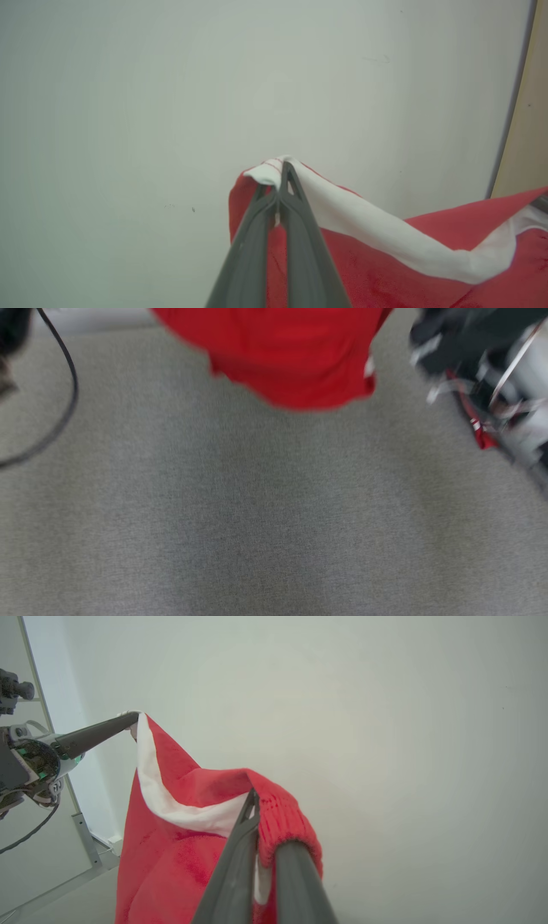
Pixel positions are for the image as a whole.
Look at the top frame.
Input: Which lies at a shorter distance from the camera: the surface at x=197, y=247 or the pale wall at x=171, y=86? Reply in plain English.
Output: That's the pale wall at x=171, y=86.
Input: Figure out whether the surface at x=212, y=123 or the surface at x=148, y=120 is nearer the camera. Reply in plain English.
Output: The surface at x=148, y=120 is closest.
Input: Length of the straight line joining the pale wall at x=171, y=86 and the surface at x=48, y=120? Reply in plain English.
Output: Best guess: 15.6 cm.
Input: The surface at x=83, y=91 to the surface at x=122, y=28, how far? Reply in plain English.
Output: Around 11.6 cm.
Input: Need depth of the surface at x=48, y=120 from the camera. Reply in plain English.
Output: About 24.2 cm from the camera.
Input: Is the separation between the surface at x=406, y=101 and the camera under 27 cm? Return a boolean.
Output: false
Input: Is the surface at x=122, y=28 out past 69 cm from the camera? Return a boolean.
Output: false
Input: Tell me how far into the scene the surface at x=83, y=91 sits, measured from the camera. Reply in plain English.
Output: Approximately 25.4 cm.
